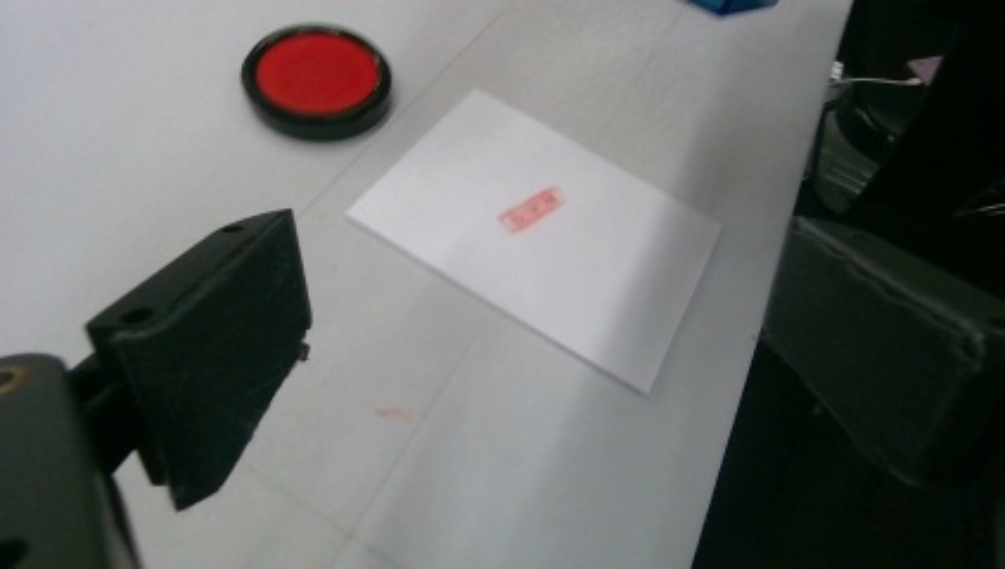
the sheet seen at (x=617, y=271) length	14.9 cm
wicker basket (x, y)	no wicker basket visible
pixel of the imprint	(x=534, y=212)
